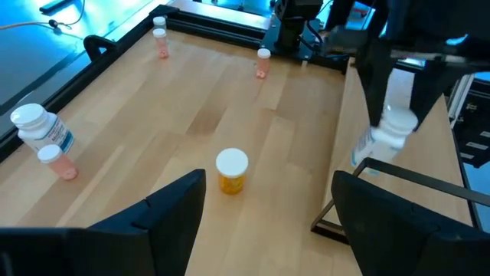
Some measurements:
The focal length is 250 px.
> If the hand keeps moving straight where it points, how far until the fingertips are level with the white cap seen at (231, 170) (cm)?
approximately 20.4 cm
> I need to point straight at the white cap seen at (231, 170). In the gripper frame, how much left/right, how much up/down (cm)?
left: 3.2 cm and down: 9.7 cm
